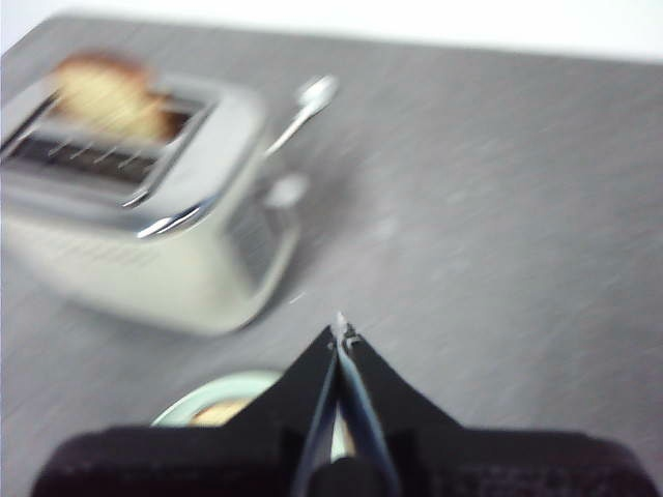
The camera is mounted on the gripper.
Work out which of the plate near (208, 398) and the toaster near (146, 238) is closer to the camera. the toaster
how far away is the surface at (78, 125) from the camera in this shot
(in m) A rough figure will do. 0.41 metres
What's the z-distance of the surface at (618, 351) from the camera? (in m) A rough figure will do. 0.41 metres
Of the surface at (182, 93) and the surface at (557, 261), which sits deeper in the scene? the surface at (557, 261)
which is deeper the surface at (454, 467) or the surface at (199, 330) the surface at (199, 330)
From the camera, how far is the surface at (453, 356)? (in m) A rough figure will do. 0.43 metres
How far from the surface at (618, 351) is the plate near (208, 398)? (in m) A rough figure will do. 0.37 metres
